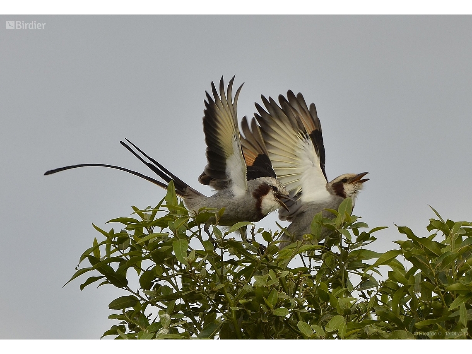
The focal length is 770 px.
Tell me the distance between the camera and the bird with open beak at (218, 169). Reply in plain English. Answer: The distance from the camera to the bird with open beak at (218, 169) is 0.88 m.
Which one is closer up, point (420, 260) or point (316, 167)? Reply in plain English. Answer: Between point (420, 260) and point (316, 167), the lens is nearest to point (420, 260).
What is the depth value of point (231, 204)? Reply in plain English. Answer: From where the picture was taken, point (231, 204) is about 0.88 m away.
